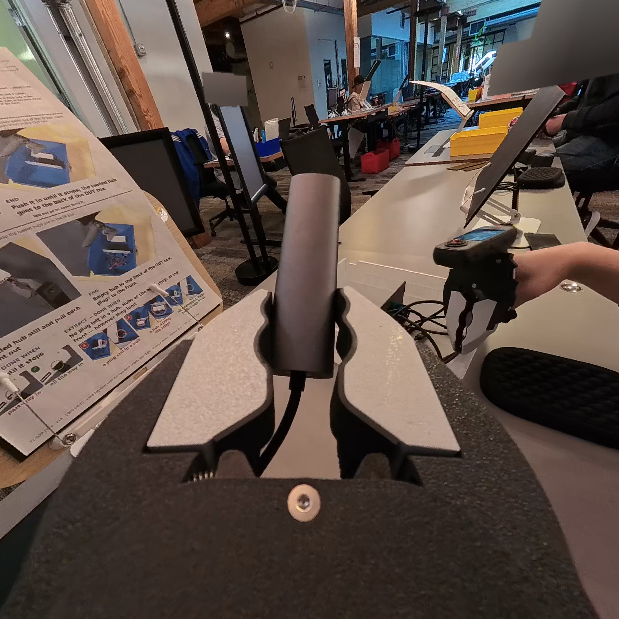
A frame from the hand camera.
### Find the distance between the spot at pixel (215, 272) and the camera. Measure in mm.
Approx. 2535mm

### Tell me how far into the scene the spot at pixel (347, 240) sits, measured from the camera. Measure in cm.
Approx. 101.2cm

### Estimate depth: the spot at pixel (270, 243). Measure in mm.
Approx. 2776mm

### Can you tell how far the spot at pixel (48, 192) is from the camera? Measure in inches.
Approx. 12.6in

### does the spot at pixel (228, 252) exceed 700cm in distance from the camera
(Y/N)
N

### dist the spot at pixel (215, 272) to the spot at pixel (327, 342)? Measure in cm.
Approx. 259.4cm

